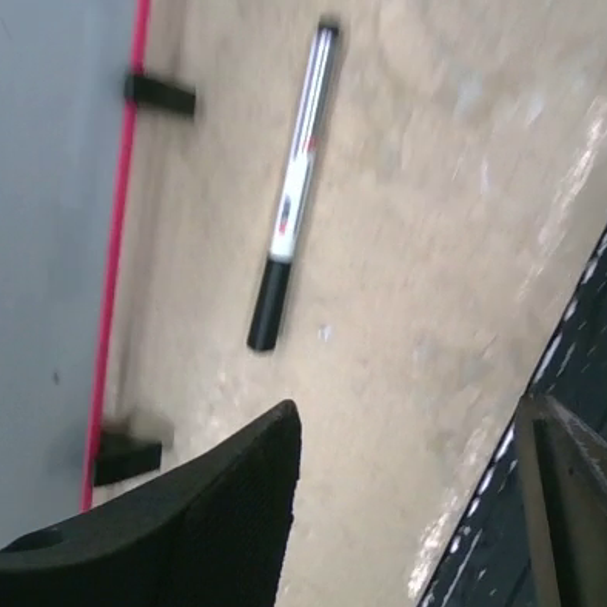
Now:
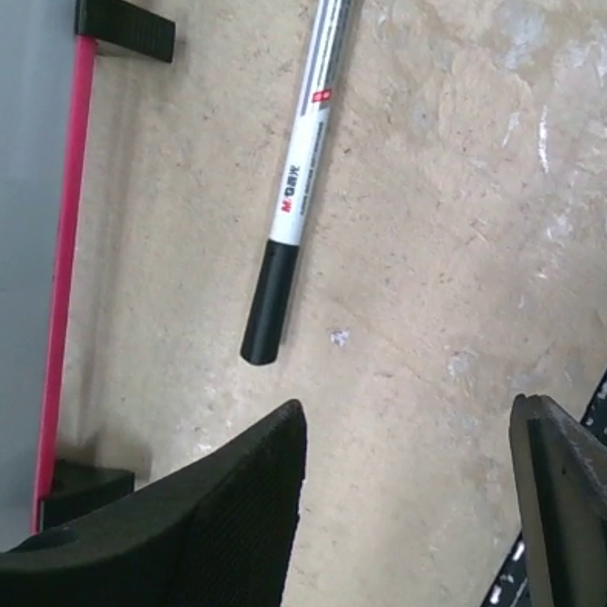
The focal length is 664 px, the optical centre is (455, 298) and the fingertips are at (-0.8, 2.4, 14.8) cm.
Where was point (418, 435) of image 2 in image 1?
[389, 411]
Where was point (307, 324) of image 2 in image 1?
[299, 321]
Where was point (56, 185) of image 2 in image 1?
[104, 216]
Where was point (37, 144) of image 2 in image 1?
[95, 184]
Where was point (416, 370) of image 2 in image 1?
[387, 357]
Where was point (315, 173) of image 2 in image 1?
[304, 203]
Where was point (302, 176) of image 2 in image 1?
[294, 205]
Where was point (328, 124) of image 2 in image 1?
[315, 164]
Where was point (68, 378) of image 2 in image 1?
[111, 366]
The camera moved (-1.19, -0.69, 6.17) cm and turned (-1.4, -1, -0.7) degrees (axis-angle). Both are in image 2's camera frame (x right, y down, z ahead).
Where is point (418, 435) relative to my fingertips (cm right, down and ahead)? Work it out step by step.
In image 1: (389, 411)
Lens distortion: small
Without the rotation = (389, 411) rotated by (1.4, 1, 0.7) degrees = (400, 393)
Disparity in y = 393 − 435 = -42 px
Pixels from centre = 393 − 298 = 95 px
Depth = (focal length × move down − pixels from centre × move ahead) ÷ disparity = (664 × (-0.69) − 95 × 6.17) ÷ (-42) = (-458.16 − 586.15) ÷ (-42) = -1044.31 ÷ (-42) = 24.9 cm
Right of the camera = (x − centre x) × depth ÷ focal length = (418 − 455) × 24.9 ÷ 664 = -1.4 cm
Down from the camera = (y − centre y) × depth ÷ focal length = (435 − 298) × 24.9 ÷ 664 = 5.1 cm
From the fingertips = (right, down, depth) − fingertips = (-1.4, 5.1, 24.9) − (-0.8, 2.4, 14.8) = (-0.6, 2.7, 10.1) cm
Between the fingers? no
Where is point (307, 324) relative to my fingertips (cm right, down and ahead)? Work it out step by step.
In image 1: (299, 321)
Lens distortion: small
Without the rotation = (299, 321) rotated by (1.4, 1, 0.7) degrees = (311, 303)
Disparity in y = 303 − 324 = -21 px
Pixels from centre = 303 − 298 = 5 px
Depth = (focal length × move down − pixels from centre × move ahead) ÷ disparity = (664 × (-0.69) − 5 × 6.17) ÷ (-21) = (-458.16 − 30.85) ÷ (-21) = -489.01 ÷ (-21) = 23.3 cm
Right of the camera = (x − centre x) × depth ÷ focal length = (307 − 455) × 23.3 ÷ 664 = -5.2 cm
Down from the camera = (y − centre y) × depth ÷ focal length = (324 − 298) × 23.3 ÷ 664 = 0.9 cm
From the fingertips = (right, down, depth) − fingertips = (-5.2, 0.9, 23.3) − (-0.8, 2.4, 14.8) = (-4.4, -1.5, 8.5) cm
Between the fingers? no
